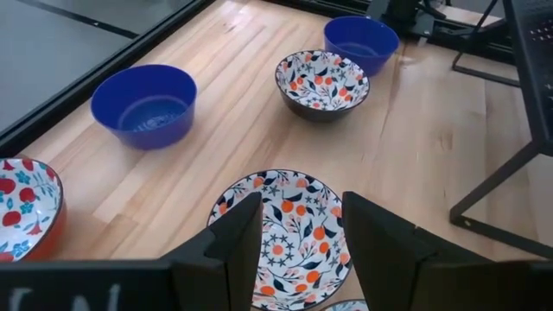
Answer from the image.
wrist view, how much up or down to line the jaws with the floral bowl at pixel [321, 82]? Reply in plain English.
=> 0.021 metres up relative to the gripper axis.
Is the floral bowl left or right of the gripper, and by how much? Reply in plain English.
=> Roughly 0.050 metres right.
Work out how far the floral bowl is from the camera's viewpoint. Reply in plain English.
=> That's 0.398 metres.
